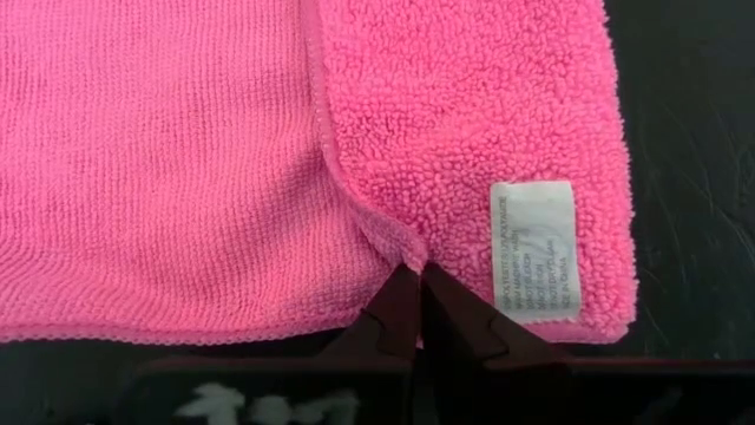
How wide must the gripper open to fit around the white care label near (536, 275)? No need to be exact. I'd estimate 1 in.
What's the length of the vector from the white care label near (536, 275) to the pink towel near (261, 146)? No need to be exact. Straight line: 3 in.
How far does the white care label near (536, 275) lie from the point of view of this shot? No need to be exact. It's roughly 4 in from the lens.
